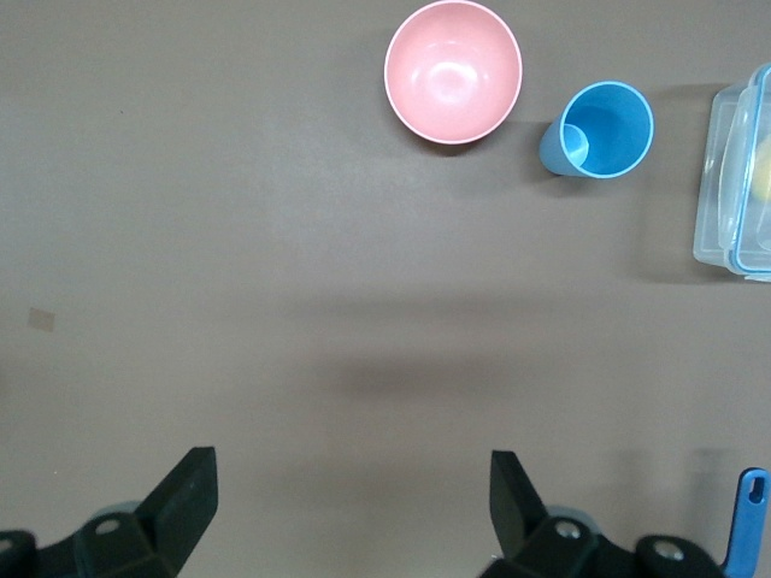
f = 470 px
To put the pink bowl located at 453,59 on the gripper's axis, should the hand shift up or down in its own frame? It's up.
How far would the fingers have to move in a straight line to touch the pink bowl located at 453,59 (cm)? Looks like 44.6 cm.
